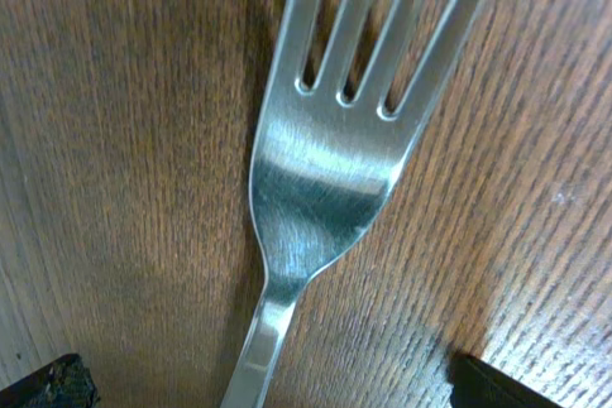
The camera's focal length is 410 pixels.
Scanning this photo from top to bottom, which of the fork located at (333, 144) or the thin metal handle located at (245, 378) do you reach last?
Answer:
the thin metal handle
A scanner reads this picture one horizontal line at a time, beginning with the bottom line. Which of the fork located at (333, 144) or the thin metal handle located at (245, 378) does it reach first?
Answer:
the thin metal handle
